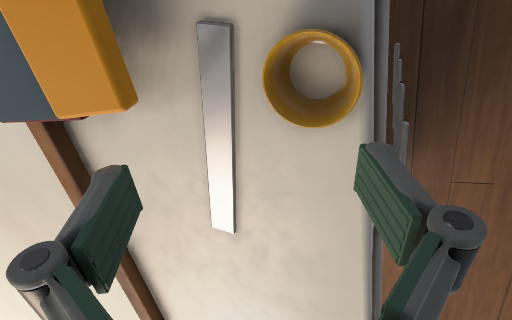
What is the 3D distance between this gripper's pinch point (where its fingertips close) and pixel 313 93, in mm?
126

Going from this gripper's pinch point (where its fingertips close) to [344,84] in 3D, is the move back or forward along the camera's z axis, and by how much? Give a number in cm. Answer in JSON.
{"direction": "forward", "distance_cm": 8.9}

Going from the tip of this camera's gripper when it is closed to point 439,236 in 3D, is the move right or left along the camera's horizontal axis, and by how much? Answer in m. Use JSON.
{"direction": "right", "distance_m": 0.056}

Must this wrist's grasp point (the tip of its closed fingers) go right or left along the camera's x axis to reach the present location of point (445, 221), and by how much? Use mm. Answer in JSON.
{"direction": "right", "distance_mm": 59}

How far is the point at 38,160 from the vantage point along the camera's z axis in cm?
41.7

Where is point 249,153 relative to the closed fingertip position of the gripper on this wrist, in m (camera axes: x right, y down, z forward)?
(-0.002, -0.013, 0.152)

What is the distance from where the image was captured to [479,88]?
3.350 ft

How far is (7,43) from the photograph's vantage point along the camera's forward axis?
0.254 meters

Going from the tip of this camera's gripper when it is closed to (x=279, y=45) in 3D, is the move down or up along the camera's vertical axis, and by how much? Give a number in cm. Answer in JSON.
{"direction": "up", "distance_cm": 8.2}

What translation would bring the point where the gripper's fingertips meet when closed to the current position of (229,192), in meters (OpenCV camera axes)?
(-0.023, 0.026, 0.180)

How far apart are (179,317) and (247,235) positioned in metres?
0.269

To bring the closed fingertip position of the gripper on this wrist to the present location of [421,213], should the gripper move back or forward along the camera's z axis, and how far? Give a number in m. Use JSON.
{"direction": "back", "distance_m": 0.037}

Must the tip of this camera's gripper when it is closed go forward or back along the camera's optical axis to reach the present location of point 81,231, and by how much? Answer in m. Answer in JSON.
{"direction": "back", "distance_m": 0.039}

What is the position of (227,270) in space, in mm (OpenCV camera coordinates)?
(-37, 142, 397)

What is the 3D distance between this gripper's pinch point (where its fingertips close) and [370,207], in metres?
0.053

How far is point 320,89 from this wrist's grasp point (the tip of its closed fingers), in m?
0.126

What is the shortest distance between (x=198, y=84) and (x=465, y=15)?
1.025 m

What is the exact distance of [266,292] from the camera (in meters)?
0.393

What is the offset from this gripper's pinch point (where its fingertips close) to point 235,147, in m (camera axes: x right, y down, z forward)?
(-0.015, -0.019, 0.154)

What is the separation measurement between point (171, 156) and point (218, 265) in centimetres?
16.2
